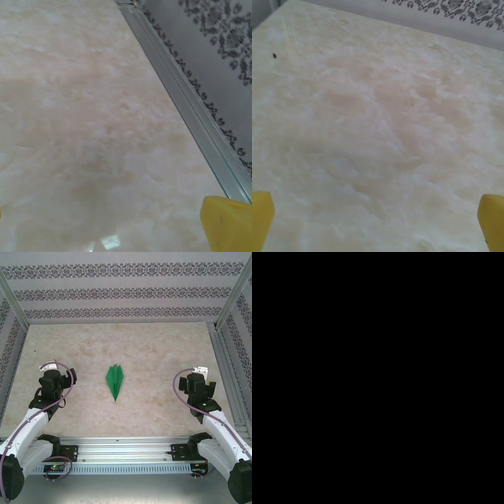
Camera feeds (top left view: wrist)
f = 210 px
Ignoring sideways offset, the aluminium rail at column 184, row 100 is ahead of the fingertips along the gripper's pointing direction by 26 centimetres.
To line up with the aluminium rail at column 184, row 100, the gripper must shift right.
